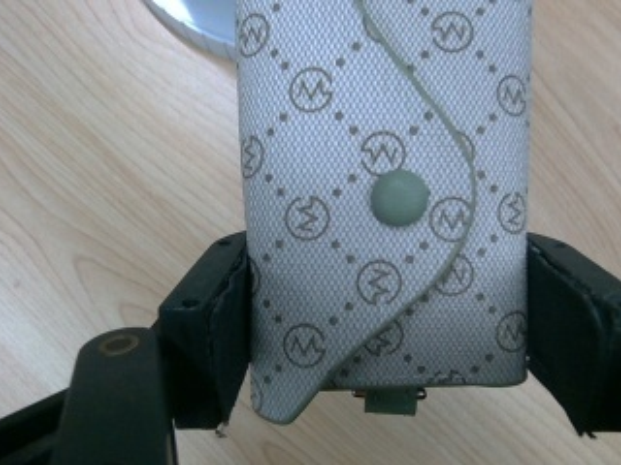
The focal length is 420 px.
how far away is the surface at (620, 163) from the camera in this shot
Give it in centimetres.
About 19 cm
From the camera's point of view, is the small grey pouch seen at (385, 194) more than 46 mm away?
Yep
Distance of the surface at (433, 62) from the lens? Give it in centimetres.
About 7 cm
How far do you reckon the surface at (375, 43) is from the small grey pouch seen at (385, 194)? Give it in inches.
About 1 in
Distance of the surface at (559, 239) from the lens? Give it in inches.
About 8 in
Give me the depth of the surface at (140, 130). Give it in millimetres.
About 197 mm
